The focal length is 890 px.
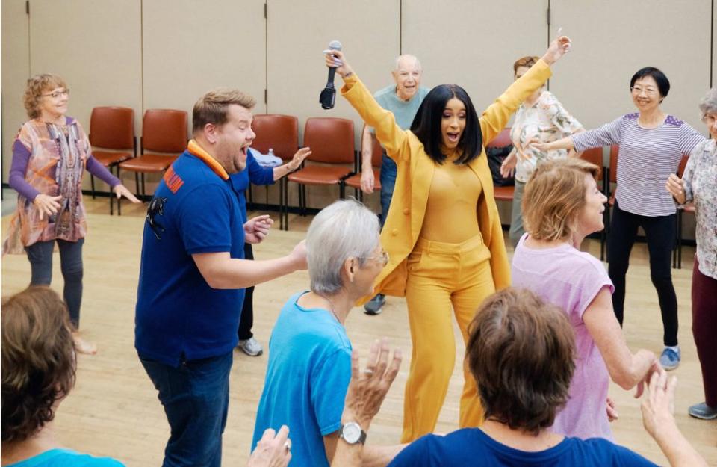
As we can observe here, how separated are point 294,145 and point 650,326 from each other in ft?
12.6

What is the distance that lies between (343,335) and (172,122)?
6668 mm

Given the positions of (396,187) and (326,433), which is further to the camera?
(396,187)

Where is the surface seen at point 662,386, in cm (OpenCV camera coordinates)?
(64, 32, 188)

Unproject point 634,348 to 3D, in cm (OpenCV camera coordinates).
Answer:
(158, 66, 510)

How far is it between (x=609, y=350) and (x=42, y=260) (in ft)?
11.5

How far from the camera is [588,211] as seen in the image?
272cm

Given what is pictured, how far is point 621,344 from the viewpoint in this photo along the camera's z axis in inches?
96.4

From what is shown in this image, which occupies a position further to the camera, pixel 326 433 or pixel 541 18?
pixel 541 18

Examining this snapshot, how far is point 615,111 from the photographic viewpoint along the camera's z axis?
7.39 m

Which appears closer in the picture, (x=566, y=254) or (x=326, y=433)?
(x=326, y=433)

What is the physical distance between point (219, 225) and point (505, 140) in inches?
195

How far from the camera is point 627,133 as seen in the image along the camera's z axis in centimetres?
494

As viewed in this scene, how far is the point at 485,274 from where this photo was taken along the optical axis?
376 centimetres

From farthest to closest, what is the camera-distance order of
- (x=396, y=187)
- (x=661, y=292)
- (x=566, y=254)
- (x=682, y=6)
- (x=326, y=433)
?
1. (x=682, y=6)
2. (x=661, y=292)
3. (x=396, y=187)
4. (x=566, y=254)
5. (x=326, y=433)

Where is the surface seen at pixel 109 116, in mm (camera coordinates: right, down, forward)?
(-2438, -1140, 8719)

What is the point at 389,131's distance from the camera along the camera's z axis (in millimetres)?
3676

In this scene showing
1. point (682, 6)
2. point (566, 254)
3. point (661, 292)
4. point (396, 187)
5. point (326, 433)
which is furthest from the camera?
point (682, 6)

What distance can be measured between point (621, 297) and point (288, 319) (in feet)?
10.6

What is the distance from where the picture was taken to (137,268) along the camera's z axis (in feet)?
21.9

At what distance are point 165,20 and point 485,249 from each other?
5.80 metres

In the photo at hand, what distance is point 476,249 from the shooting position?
12.2ft

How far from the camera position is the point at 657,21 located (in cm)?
719
